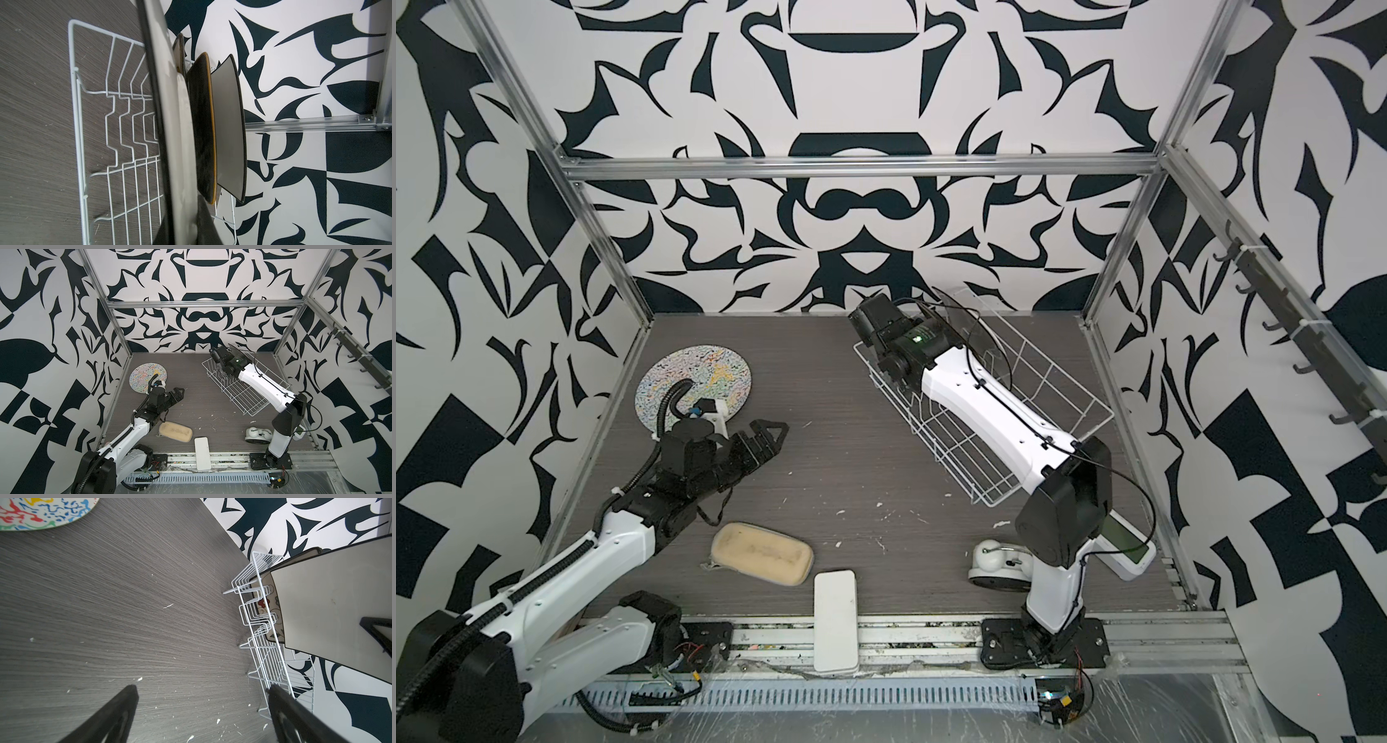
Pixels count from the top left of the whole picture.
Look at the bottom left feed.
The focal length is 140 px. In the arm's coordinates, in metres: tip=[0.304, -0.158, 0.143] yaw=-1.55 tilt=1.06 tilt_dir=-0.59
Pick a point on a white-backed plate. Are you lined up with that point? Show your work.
White-backed plate: at (329, 604)
Spot straight below the gripper: (128, 681)
Gap right in the image ≈ 0.293 m
Gap up in the image ≈ 0.127 m
Image right, in the arm's axes = (cos(yaw), sin(yaw)) = (cos(-1.55), sin(-1.55)) = (0.021, -1.000)
Image up, in the arm's axes = (-sin(yaw), cos(yaw)) = (1.000, 0.021)
Move = gap right * image right + gap up * image up = 0.293 * (0.021, -1.000) + 0.127 * (1.000, 0.021) = (0.133, -0.290) m
New position = tip + move = (0.304, -0.158) + (0.133, -0.290) = (0.437, -0.448) m
Length of the move = sqrt(0.133^2 + (-0.290)^2) = 0.319 m
Lined up (within 0.02 m)? 0.319 >= 0.02, so no
